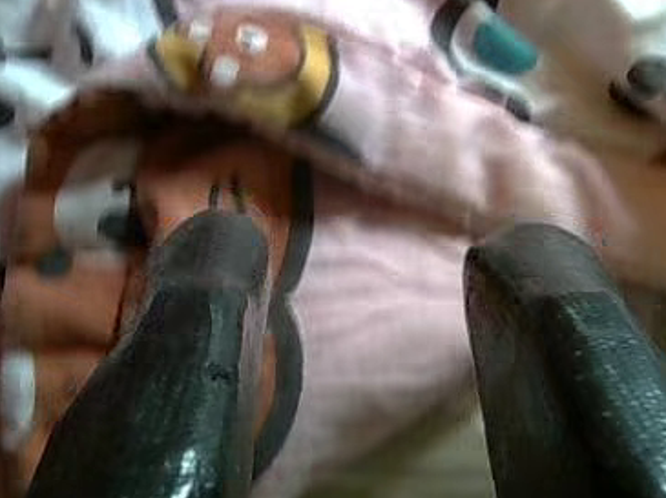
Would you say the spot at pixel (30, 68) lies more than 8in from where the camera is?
yes
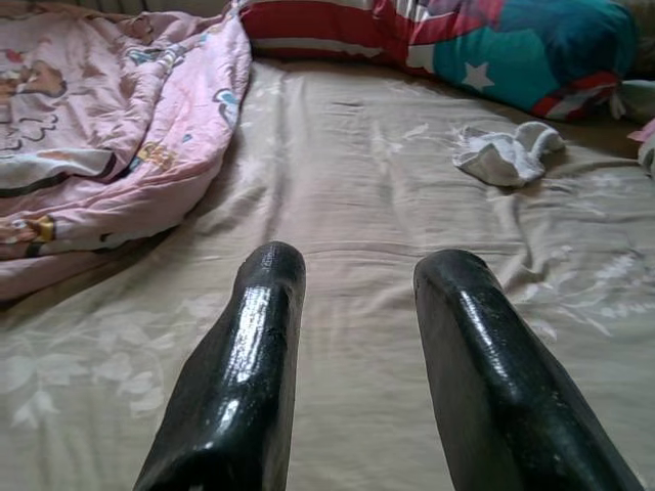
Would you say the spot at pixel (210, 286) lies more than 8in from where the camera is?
yes
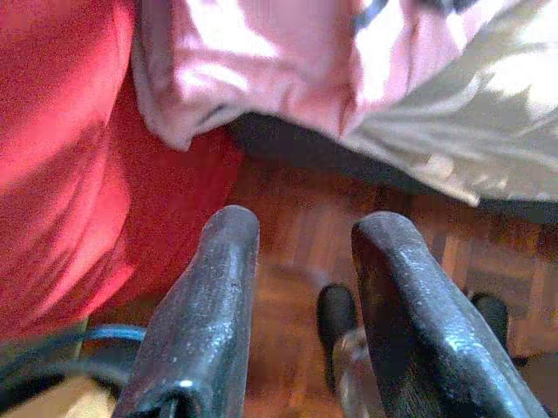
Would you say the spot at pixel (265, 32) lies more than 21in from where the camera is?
no
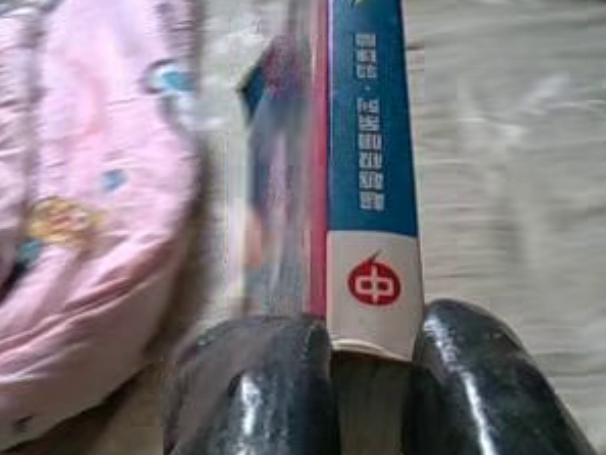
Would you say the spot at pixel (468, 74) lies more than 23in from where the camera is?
yes
